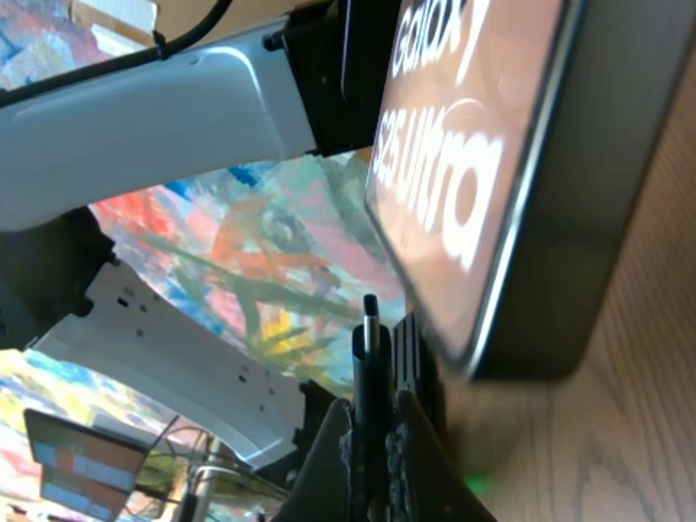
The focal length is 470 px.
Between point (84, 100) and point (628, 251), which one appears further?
point (628, 251)

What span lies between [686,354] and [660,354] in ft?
0.054

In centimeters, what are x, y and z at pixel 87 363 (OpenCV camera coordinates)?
(-16.6, 6.5, 30.3)

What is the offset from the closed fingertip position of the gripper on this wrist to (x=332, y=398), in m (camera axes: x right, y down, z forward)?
(-0.015, 0.086, 0.321)

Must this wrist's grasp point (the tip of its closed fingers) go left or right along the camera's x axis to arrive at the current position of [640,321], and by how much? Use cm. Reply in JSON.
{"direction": "right", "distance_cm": 19.6}

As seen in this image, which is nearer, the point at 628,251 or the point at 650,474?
the point at 650,474

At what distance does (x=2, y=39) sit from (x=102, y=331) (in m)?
0.769

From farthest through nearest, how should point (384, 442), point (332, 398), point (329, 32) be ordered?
point (332, 398)
point (329, 32)
point (384, 442)

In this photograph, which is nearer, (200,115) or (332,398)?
(200,115)

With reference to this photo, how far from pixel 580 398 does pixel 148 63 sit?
340 mm

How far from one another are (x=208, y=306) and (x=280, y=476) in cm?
96.7

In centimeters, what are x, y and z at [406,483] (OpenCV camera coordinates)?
(0.8, 2.9, 6.2)

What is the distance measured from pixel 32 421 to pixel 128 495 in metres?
0.619

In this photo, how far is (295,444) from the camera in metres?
0.368

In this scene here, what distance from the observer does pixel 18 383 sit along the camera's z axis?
1702mm

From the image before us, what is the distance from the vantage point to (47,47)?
789mm

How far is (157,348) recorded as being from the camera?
0.322 meters

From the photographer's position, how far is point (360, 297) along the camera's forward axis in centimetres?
118.1

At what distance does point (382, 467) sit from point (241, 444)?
1.044 feet

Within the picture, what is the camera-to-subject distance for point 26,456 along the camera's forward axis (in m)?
2.192

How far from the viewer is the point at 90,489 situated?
1.986 m

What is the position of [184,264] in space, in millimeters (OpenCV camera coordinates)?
(-397, 9, 1159)

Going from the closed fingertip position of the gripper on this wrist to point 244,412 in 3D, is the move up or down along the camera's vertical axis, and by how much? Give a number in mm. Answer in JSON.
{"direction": "down", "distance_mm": 78}

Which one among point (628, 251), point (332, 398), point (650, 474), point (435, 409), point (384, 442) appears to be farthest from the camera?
point (435, 409)

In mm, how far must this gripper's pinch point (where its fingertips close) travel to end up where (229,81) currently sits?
166

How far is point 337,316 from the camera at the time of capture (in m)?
1.247

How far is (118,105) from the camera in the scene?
0.209 metres
